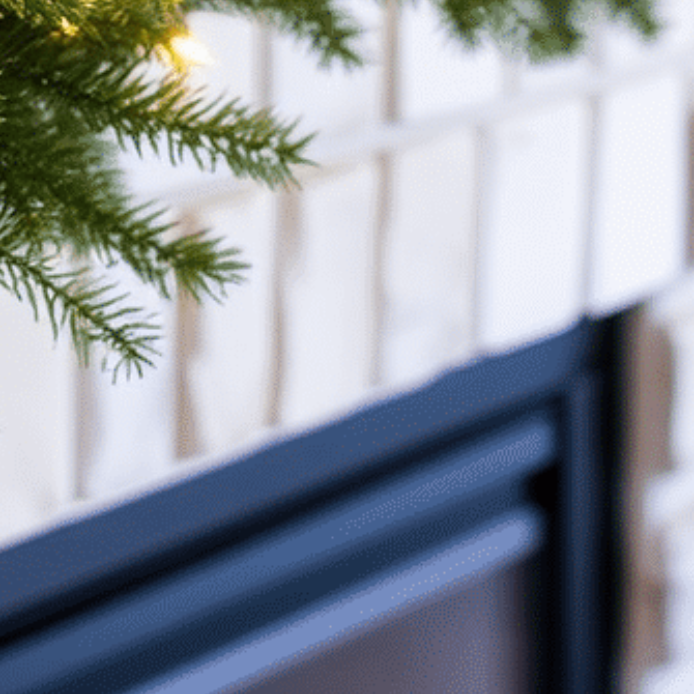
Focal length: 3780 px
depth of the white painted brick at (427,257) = 1.86 m
